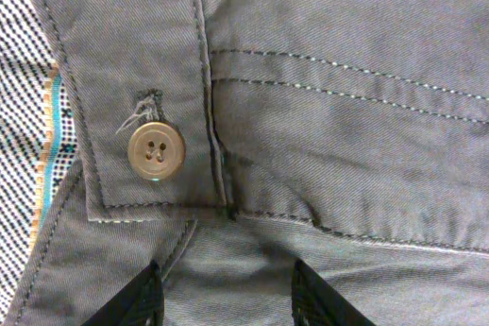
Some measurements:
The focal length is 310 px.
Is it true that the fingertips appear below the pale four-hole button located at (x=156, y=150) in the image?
yes
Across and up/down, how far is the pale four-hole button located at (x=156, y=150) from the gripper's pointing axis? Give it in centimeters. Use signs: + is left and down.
[+2.1, -3.7]
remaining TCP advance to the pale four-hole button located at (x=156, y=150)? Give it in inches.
0.5
